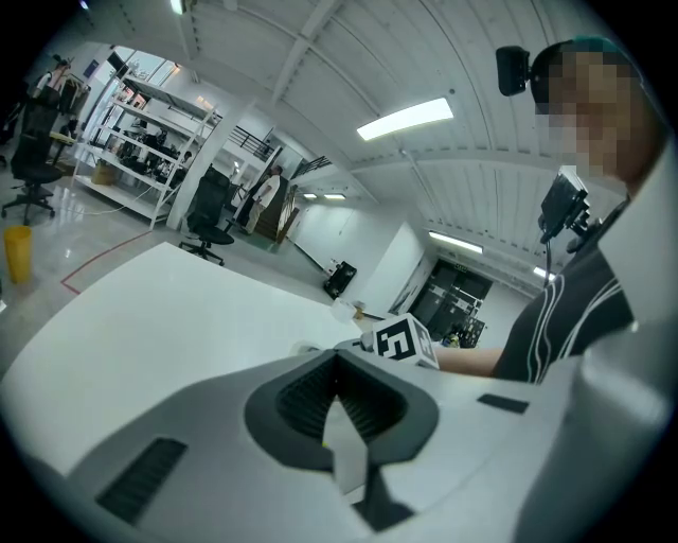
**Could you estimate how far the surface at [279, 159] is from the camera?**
Around 652 cm.

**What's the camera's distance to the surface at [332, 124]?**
Around 202 cm.

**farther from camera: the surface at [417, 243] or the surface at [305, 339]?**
The surface at [417, 243].

